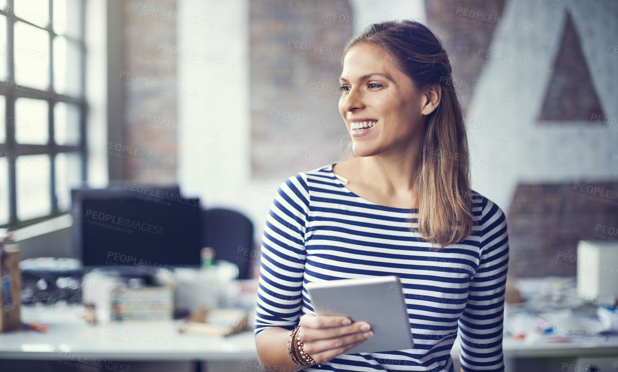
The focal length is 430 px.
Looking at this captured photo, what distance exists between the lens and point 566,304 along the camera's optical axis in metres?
2.03

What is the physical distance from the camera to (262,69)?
3.77 m

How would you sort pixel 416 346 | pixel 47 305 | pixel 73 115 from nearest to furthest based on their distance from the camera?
pixel 416 346
pixel 47 305
pixel 73 115

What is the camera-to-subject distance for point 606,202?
12.6ft

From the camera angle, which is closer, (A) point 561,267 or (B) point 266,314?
(B) point 266,314

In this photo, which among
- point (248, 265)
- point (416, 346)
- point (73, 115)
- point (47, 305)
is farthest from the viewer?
point (73, 115)

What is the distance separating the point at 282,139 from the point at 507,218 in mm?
2048

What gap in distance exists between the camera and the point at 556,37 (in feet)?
12.2

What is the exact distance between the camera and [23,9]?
9.06ft

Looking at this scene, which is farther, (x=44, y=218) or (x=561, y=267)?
(x=561, y=267)

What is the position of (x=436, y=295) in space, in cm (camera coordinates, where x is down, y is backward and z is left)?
(27, -108, -32)

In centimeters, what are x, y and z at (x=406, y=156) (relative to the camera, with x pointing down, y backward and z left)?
(-8, -121, -27)

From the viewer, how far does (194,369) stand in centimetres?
174

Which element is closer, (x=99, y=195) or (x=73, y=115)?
(x=99, y=195)

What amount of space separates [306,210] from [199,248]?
1109mm

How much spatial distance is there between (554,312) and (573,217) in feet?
7.37

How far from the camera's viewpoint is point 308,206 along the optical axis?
3.61 feet

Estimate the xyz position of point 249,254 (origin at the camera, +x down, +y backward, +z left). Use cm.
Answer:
(45, -288, 39)

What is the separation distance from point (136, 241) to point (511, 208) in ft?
10.2

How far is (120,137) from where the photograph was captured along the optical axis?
12.6 feet

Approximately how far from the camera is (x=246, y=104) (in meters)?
3.79

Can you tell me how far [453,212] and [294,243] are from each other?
1.40 feet

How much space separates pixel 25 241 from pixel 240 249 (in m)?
1.31
